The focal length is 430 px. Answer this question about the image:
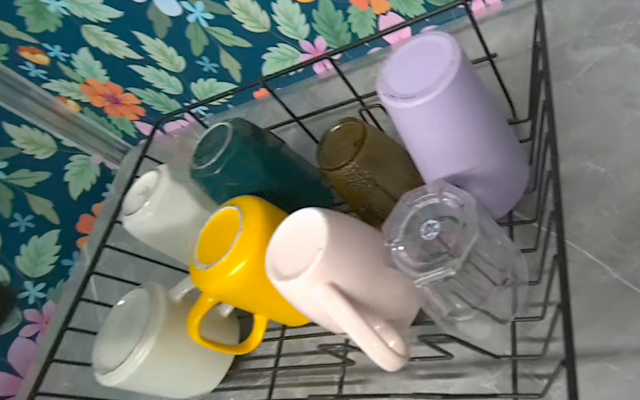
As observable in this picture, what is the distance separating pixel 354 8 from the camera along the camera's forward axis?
59.1cm

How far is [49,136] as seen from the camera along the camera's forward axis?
36.33 inches

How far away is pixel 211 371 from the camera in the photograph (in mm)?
438

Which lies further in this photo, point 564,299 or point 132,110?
point 132,110

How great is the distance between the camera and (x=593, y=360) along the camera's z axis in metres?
0.257

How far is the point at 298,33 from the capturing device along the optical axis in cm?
64.9

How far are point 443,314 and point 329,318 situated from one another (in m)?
0.078

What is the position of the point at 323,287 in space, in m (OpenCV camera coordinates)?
(0.005, 0.053, 0.289)

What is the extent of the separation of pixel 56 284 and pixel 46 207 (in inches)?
4.72

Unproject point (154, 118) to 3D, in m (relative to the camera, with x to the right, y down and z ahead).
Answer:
(-0.262, -0.129, 0.882)

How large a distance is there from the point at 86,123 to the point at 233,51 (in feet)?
1.179

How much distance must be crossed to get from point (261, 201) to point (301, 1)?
0.333 meters

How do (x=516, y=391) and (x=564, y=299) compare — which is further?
(x=516, y=391)

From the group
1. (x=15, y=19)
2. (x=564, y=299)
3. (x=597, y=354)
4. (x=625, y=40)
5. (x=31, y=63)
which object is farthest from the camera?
(x=31, y=63)

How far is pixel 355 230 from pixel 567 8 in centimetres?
33.4

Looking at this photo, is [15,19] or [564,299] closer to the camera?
[564,299]

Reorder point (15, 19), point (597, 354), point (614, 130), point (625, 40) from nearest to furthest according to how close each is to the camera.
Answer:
point (597, 354)
point (614, 130)
point (625, 40)
point (15, 19)

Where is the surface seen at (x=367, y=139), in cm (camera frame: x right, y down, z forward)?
(4.0, -4.6, 35.8)

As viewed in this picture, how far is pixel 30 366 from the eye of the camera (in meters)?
0.832

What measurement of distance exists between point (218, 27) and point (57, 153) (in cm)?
41.2

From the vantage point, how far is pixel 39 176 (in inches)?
35.47

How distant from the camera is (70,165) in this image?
0.938m

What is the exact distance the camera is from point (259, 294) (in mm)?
366
